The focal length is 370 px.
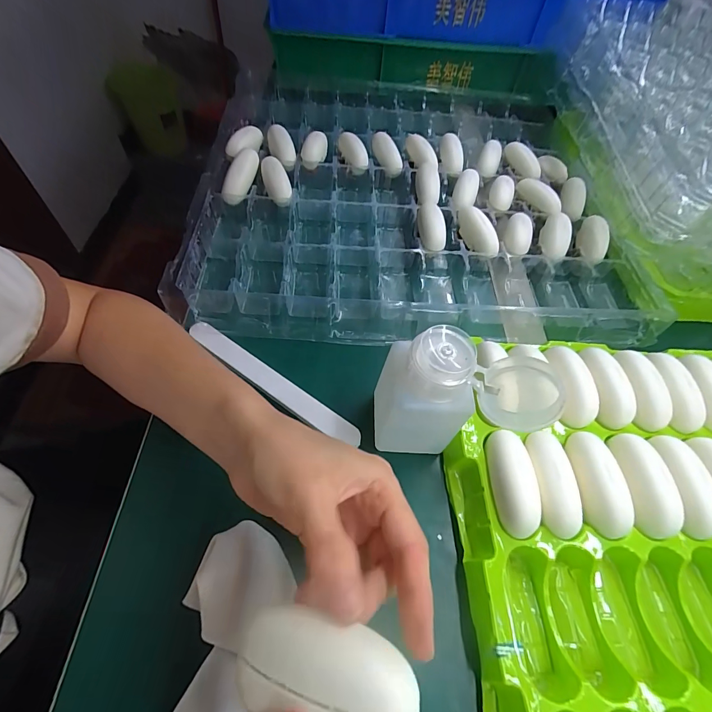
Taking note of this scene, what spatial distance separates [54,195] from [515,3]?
176.7 cm

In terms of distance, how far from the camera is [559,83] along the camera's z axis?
18.86 inches

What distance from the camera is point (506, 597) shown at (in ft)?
0.706

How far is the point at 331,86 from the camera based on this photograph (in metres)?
0.567

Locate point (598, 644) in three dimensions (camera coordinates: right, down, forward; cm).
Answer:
(14.6, 17.3, 22.3)

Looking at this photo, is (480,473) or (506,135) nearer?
(480,473)

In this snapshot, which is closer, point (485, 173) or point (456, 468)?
point (456, 468)

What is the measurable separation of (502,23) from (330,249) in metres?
0.481

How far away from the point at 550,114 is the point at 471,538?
2.223ft

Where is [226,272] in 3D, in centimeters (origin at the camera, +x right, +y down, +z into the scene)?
(-12.9, -8.4, 37.0)

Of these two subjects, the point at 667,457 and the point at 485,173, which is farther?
the point at 485,173

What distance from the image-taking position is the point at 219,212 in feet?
1.308

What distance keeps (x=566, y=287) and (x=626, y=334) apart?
0.259 ft

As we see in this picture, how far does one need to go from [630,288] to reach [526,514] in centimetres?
29.3

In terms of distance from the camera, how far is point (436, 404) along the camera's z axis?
0.219 metres

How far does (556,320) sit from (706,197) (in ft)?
0.453

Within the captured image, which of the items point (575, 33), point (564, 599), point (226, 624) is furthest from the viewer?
point (575, 33)

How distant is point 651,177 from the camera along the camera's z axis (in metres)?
0.314

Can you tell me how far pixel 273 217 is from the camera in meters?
0.417

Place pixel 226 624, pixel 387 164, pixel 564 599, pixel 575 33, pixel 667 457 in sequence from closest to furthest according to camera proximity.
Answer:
pixel 226 624, pixel 564 599, pixel 667 457, pixel 387 164, pixel 575 33

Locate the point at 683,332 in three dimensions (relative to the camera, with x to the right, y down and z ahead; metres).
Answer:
(0.389, -0.028, 0.441)

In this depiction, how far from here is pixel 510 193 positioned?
0.417 meters

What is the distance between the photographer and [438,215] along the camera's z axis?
391 millimetres
